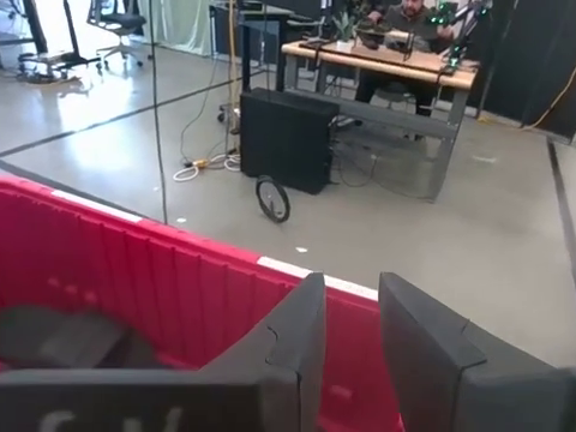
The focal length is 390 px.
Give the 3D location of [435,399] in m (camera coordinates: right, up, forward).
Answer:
(0.026, -0.033, 0.067)

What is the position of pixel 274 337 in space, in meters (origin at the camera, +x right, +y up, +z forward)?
(-0.002, -0.021, 0.067)

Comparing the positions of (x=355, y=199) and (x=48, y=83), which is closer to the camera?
(x=355, y=199)

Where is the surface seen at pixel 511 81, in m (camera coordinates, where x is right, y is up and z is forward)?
(2.336, 1.411, 3.846)

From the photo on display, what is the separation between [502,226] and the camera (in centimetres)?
240.2

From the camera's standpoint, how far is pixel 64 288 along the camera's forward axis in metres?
0.534

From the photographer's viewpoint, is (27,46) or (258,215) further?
(27,46)

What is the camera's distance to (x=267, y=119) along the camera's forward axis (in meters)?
2.433

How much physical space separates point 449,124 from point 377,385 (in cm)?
229.2

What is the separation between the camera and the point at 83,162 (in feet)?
8.979

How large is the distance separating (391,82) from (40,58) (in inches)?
141.89

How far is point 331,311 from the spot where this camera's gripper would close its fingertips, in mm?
256

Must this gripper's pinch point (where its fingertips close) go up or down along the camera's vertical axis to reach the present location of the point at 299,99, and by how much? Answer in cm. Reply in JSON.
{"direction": "up", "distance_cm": 76.2}

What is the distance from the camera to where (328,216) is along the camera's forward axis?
2.367 m

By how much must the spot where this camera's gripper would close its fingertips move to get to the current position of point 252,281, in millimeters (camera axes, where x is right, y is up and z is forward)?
(-54, -45, 278)

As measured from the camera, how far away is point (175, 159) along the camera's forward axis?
9.426 ft

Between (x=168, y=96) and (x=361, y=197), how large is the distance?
94.80 inches

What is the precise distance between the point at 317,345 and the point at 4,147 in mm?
3448

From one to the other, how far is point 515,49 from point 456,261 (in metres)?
2.858

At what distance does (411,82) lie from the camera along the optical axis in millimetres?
2511

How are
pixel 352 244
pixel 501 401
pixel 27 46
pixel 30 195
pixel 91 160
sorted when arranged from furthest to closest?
pixel 27 46, pixel 91 160, pixel 352 244, pixel 30 195, pixel 501 401

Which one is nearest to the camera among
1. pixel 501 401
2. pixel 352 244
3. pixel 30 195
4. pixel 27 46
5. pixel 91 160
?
pixel 501 401

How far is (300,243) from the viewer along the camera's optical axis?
2135 millimetres

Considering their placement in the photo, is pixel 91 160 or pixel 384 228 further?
pixel 91 160

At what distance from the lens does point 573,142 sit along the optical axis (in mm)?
3792

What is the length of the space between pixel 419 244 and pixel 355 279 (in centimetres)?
52.4

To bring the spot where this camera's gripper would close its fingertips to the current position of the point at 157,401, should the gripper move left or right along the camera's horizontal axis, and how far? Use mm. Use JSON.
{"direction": "left", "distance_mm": 31}
